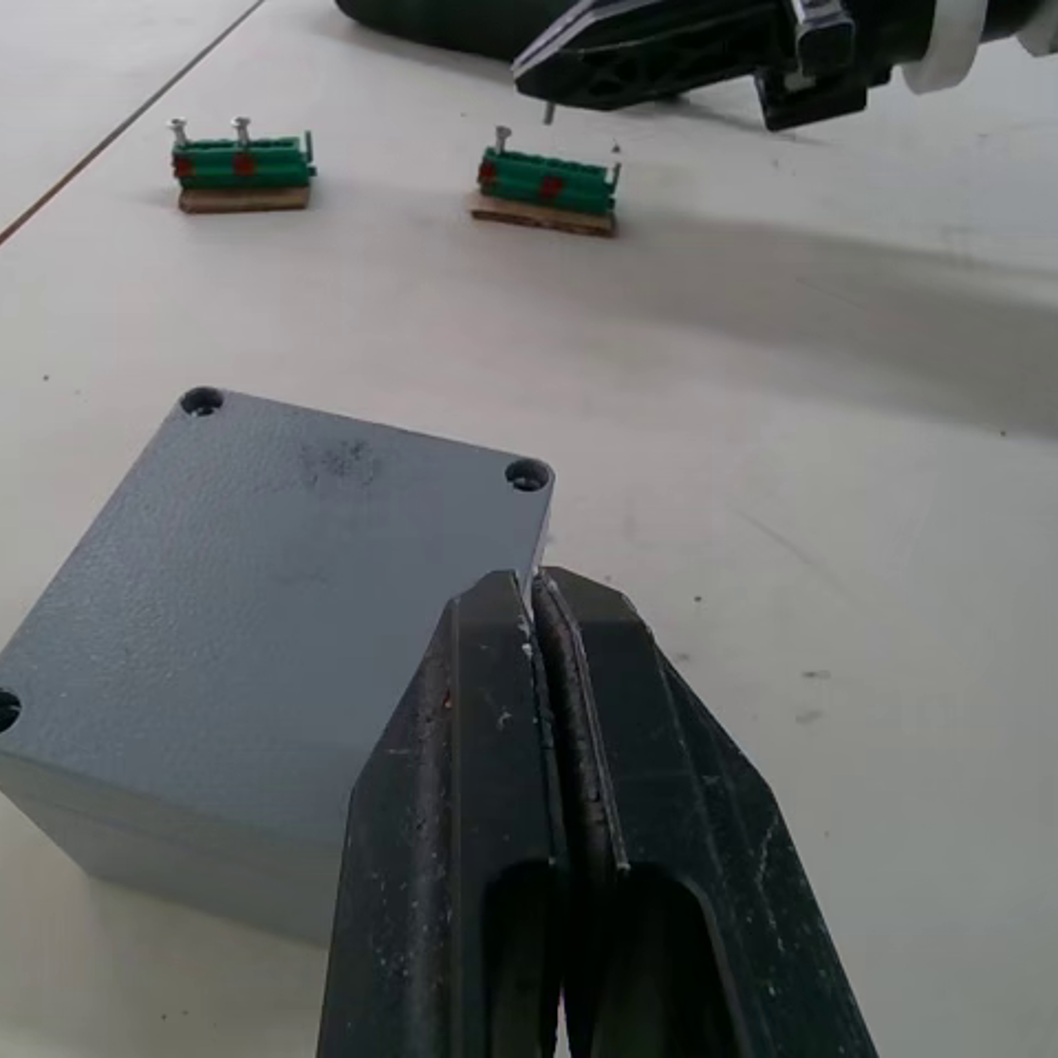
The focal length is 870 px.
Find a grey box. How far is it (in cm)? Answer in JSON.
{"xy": [181, 715], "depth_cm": 12.0}
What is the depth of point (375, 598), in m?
0.134
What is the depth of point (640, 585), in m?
0.204
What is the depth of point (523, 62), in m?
0.270
